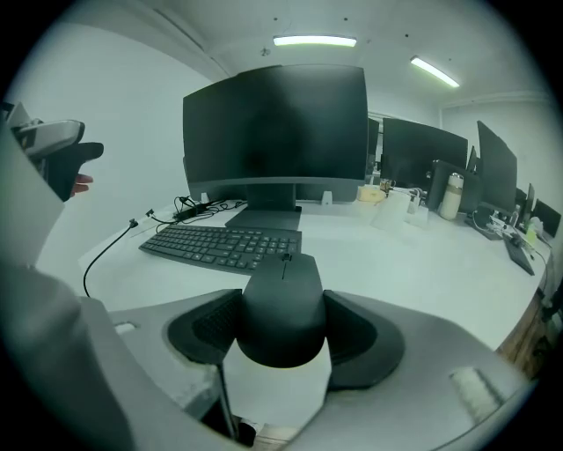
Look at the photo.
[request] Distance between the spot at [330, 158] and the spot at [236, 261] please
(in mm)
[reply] 307 mm
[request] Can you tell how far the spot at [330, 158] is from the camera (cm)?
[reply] 29.1 cm
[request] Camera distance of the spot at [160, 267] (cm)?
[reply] 21.5 cm
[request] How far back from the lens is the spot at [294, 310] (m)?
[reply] 0.084 m
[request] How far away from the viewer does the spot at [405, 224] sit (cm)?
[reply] 35.5 cm
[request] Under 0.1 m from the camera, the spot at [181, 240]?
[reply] no
